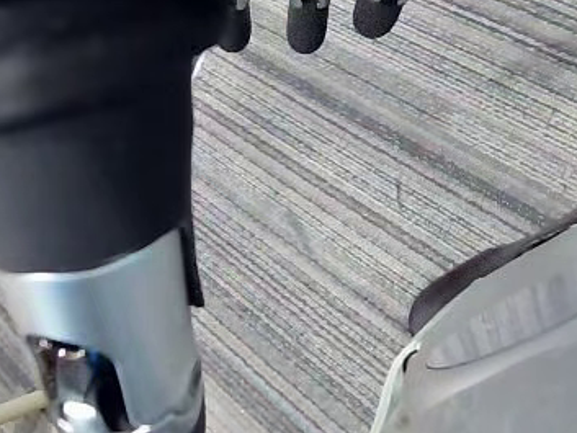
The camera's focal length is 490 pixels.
Operator: Tell which is farther away: the spot at 7,131 or the spot at 210,141.
Robot: The spot at 210,141
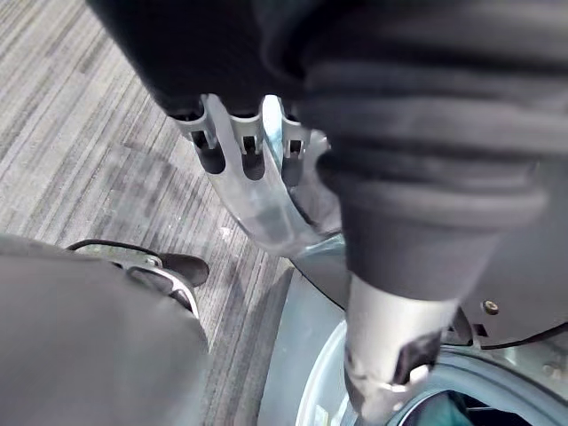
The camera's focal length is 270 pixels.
Operator: Tell which is farther away: the spot at 511,284 or the spot at 138,226.
Robot: The spot at 138,226
